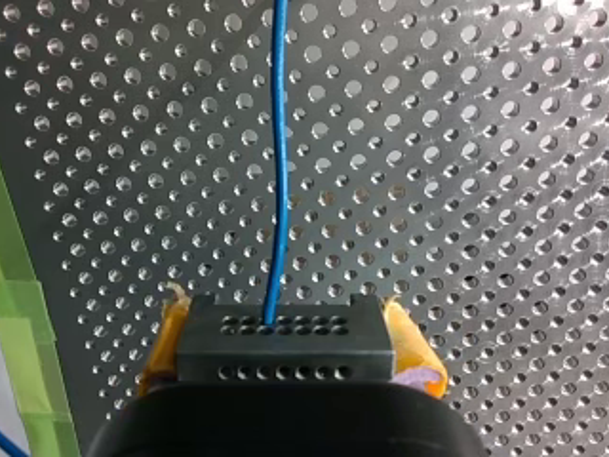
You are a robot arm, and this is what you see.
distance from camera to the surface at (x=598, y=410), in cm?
38.1
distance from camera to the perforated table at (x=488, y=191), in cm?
32.8
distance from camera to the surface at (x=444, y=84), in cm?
30.8
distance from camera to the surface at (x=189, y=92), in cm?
32.0
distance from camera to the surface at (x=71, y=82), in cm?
31.9
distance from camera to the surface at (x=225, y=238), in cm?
34.9
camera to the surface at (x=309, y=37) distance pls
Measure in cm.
30.3
